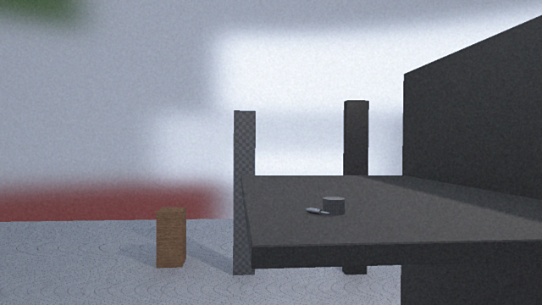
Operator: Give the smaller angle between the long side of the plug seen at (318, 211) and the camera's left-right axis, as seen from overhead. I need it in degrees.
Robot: 44
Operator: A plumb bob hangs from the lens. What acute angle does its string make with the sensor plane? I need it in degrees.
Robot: 1
